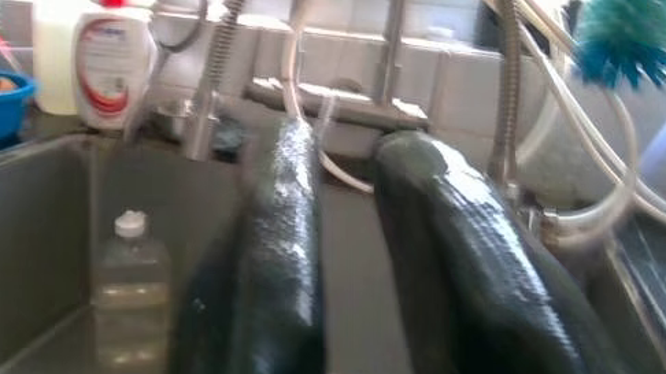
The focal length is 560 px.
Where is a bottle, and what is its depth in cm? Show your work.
Location: (132, 267)
Endpoints: (92, 289), (169, 289)
Span in pixels = 169 − 92 = 77 px
Physical span ≈ 7.9 cm
Depth = focal length × physical span / span in pixels = 560 × 7.9 / 77 = 57.5 cm
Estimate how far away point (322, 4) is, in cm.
55.0
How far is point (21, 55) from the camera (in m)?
0.689
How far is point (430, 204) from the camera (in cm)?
7.2
